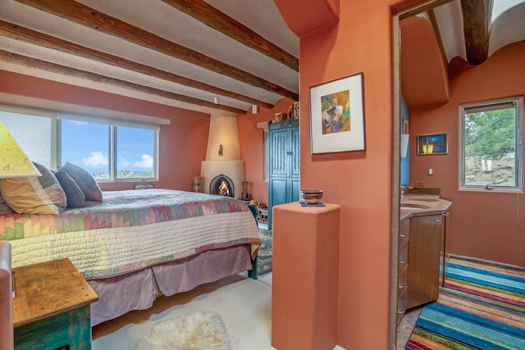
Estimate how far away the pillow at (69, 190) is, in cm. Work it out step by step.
Edges: (60, 170), (74, 208)
Actual size ≈ 31.0 cm
Size in the image = √((74 - 60)² + (208 - 170)²) = 40 px
Focal length ≈ 250 px
Distance from the camera = focal length · actual size / size in the image = 250 · 31.0 / 40 = 193.8 cm
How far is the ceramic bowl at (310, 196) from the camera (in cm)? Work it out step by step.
Edges: (299, 196), (322, 196)
Actual size ≈ 14.7 cm
Size in the image = 322 - 299 = 23 px
Distance from the camera = focal length · actual size / size in the image = 250 · 14.7 / 23 = 159.8 cm
